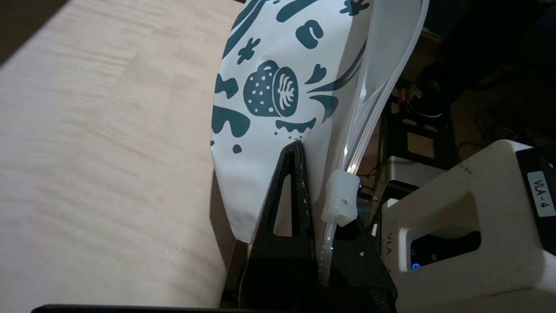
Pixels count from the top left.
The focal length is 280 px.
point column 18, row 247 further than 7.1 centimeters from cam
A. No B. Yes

B.

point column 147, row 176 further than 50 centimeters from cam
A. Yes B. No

B.

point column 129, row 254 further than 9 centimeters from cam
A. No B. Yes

B.

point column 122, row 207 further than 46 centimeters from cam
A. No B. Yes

A.

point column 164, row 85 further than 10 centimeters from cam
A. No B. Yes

B.

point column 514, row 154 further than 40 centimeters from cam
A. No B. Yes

A.

